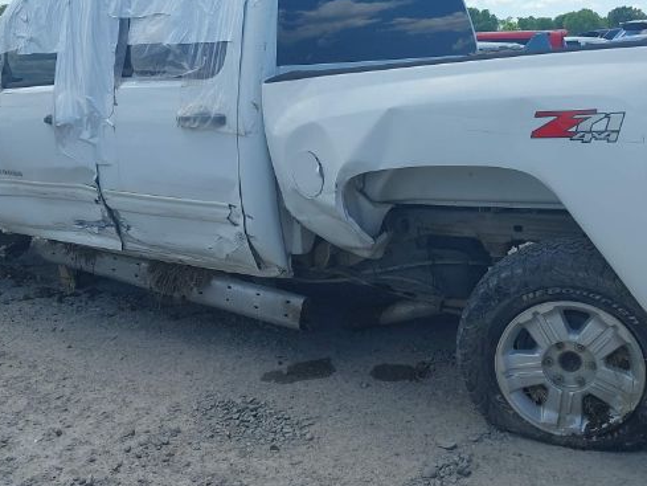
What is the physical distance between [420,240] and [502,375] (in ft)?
2.70

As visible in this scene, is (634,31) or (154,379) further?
(634,31)

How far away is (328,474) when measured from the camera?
11.5 ft

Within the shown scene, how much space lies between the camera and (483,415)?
375cm

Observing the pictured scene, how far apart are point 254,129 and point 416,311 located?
1.16 metres

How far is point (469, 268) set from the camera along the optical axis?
13.5 ft

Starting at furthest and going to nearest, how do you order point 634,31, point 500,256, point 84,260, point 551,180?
1. point 634,31
2. point 84,260
3. point 500,256
4. point 551,180

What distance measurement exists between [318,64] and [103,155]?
4.31 feet

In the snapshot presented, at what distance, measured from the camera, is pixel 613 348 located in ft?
11.0

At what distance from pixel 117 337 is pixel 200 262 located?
862 millimetres

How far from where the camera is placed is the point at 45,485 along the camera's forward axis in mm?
3566

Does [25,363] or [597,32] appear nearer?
[25,363]

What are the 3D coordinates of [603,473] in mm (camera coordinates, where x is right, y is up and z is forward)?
(1046, -859, 3349)

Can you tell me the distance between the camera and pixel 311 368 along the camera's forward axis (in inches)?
182

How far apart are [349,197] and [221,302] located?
1245 millimetres

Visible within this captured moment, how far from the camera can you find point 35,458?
3.80 meters

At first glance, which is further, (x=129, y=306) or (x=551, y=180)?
(x=129, y=306)

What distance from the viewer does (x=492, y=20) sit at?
1034 inches

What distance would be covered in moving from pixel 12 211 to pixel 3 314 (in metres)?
0.65

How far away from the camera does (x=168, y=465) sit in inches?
145

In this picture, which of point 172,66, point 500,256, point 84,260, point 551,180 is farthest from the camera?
point 84,260

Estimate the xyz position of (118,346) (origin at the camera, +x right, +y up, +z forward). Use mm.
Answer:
(-1130, -570, 5126)

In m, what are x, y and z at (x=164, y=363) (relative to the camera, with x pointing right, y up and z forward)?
(-0.83, -0.63, 4.83)
